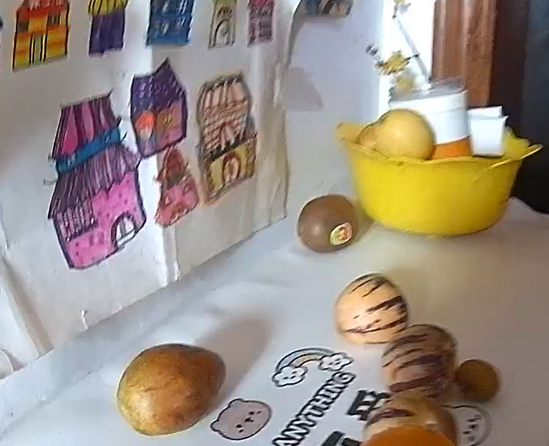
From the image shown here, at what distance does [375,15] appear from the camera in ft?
2.143

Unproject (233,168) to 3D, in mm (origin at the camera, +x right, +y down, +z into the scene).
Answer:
(-37, -48, 496)

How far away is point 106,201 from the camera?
38.7cm

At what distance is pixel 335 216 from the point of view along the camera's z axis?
0.548 meters

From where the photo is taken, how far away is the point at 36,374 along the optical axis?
35.3cm

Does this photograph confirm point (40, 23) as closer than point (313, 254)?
Yes

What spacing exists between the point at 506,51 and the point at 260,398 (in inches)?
27.96

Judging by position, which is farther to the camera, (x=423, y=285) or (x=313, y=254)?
(x=313, y=254)

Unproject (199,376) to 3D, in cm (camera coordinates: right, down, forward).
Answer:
(-4.5, 8.7, 31.8)

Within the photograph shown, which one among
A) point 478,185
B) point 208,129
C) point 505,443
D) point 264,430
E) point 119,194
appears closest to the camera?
point 505,443

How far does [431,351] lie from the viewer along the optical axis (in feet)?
1.028

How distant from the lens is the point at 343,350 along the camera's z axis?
15.67 inches

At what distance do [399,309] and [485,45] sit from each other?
41.2 cm

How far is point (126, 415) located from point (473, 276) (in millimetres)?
337

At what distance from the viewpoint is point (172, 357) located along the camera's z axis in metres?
0.317

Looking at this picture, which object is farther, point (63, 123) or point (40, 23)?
point (63, 123)

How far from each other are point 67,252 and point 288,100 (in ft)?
0.948

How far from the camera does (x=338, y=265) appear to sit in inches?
21.00

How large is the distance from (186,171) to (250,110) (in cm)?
9.7

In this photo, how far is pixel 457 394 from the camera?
33.6cm

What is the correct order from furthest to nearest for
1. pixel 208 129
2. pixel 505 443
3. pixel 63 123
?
pixel 208 129 > pixel 63 123 > pixel 505 443

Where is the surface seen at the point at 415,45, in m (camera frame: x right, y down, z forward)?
(0.167, -0.232, 0.678)

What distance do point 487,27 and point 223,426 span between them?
55.1 centimetres
